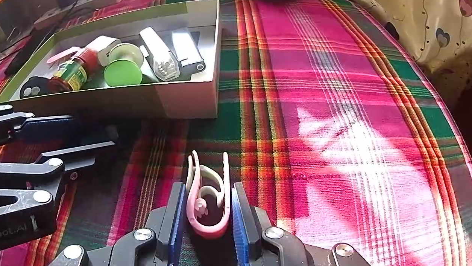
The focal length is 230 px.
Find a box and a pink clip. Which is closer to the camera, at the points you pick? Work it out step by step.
Box: at (193, 98), depth ≈ 15.1 cm
Pink clip: at (195, 205), depth ≈ 11.0 cm
Compare the depths: 11.0 < 15.1
Closer to the camera: pink clip
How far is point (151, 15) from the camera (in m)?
0.243
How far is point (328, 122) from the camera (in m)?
0.149
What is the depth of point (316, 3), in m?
0.291
